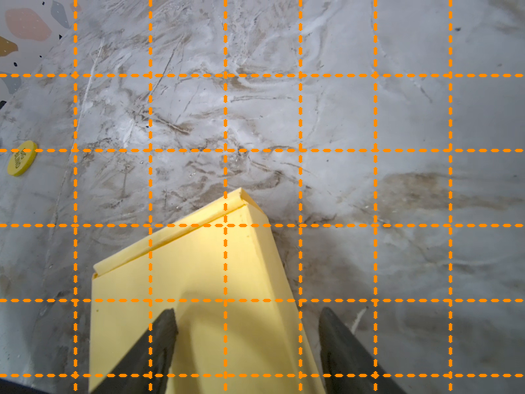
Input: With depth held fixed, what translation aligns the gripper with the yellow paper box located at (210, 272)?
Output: Left: 15 millimetres, then up: 13 millimetres
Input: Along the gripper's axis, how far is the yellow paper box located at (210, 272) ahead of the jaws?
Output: Approximately 13 millimetres
